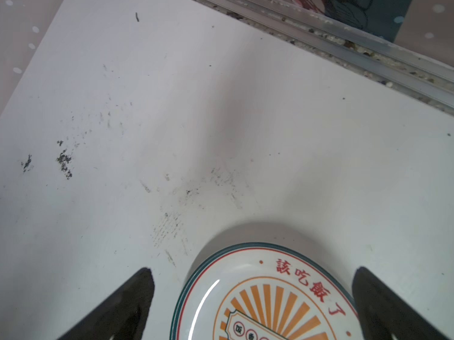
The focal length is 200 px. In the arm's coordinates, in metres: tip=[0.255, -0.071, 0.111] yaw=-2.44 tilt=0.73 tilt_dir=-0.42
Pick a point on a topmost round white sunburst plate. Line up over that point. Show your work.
Topmost round white sunburst plate: pixel (259, 297)
Going straight down, the gripper lands at: (291, 239)
Error right in the picture ≈ -0.029 m
Error up in the picture ≈ -0.046 m
Picture right, in the arm's axes = (cos(yaw), sin(yaw)) = (cos(-2.44), sin(-2.44)) = (-0.764, -0.645)
Picture up, in the arm's axes = (-sin(yaw), cos(yaw)) = (0.645, -0.764)
Move = error right × picture right + error up × picture up = -0.029 × (-0.764, -0.645) + (-0.046) × (0.645, -0.764) = (-0.008, 0.054) m
New position = tip + move = (0.255, -0.071) + (-0.008, 0.054) = (0.247, -0.017) m
Distance to move = √((-0.008)² + 0.054²) = 0.055 m
Lined up to begin with (within 0.02 m)? 0.055 ≥ 0.02, so no
